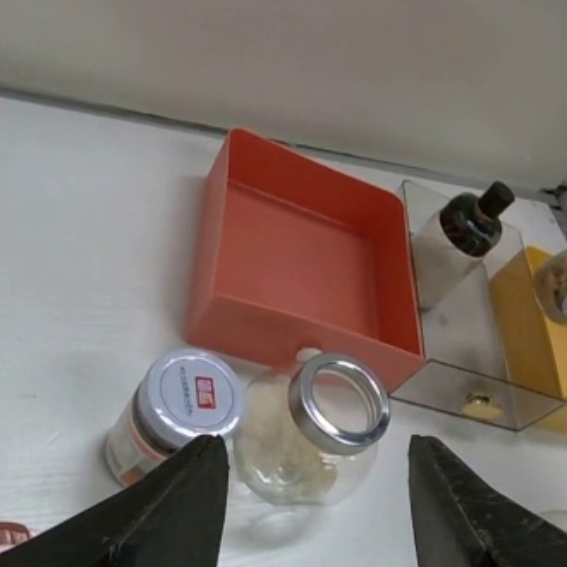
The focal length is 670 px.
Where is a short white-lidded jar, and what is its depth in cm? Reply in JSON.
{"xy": [191, 397], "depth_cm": 38.5}
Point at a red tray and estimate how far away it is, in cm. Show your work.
Position in the image: (301, 262)
Edge pixels: (199, 235), (413, 279)
Size in the image = √((413 − 199)² + (279 − 235)²) = 218 px
True size ≈ 19.2 cm
Distance = focal length × true size ÷ size in the image = 670 × 19.2 ÷ 218 = 59.0 cm
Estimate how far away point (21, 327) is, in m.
0.45
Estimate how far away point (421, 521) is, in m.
0.12
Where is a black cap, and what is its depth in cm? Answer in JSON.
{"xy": [497, 200], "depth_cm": 58.5}
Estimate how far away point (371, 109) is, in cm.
72.4
